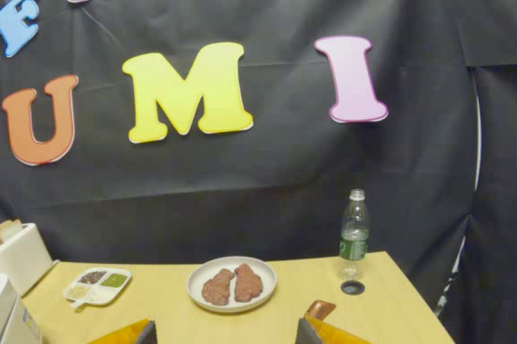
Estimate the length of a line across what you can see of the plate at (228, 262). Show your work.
True size ≈ 19.7 cm
Opposite edges: (187, 284), (275, 284)
Apparent size = 275 - 187 = 88 px
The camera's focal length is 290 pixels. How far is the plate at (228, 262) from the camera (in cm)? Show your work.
Distance from the camera = focal length · true size / apparent size = 290 · 19.7 / 88 = 64.9 cm
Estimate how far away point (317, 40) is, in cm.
64.1
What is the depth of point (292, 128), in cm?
72.6
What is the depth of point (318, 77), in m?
0.677
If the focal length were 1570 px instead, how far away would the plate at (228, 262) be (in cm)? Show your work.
Distance from the camera = focal length · true size / apparent size = 1570 · 19.7 / 88 = 351.5 cm
